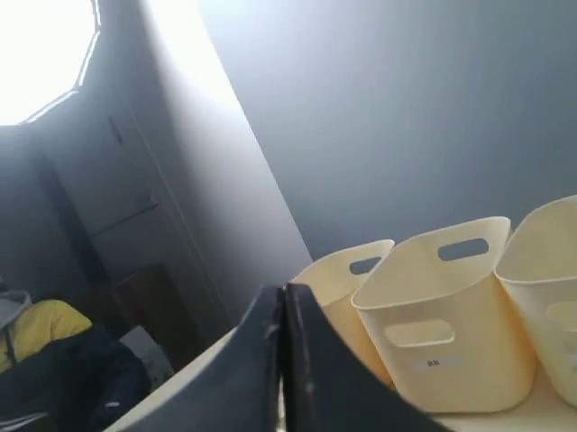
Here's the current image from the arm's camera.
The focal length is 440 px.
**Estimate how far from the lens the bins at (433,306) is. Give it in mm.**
471 mm

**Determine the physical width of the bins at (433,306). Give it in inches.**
6.4 in

